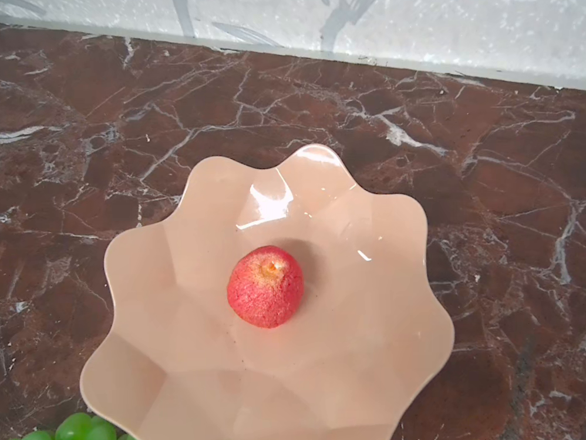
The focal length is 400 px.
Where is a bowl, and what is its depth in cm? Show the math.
Position in the image: (201, 432)
Edges: (93, 352), (444, 307)
Apparent size = sqrt((444 - 93)^2 + (352 - 307)^2) = 354 px
Physical size ≈ 24.0 cm
Distance = focal length * physical size / apparent size = 400 * 24.0 / 354 = 27.1 cm
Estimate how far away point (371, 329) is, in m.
0.307
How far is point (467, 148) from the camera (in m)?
0.408
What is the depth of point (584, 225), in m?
0.356
